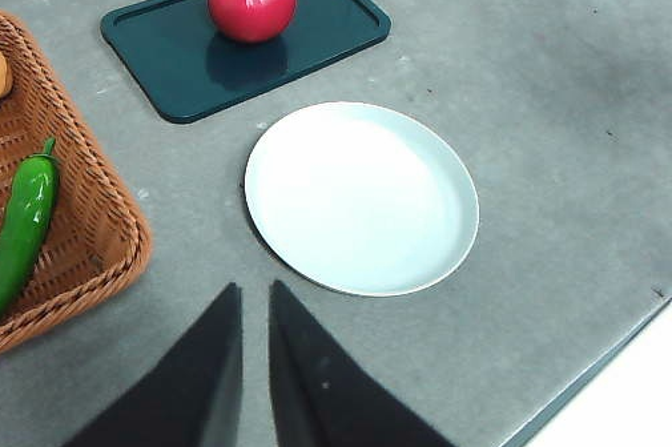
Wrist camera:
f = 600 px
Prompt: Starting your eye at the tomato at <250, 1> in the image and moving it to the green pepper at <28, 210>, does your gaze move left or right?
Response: Left

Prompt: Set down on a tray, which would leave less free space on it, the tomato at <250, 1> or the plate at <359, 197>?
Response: The plate

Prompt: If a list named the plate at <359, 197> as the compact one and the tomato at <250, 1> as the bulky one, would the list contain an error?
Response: Yes

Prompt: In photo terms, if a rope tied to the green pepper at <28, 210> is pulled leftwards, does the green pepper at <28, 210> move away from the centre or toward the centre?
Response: Away from the centre

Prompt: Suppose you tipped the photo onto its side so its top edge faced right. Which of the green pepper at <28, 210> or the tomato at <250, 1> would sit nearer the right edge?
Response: The tomato

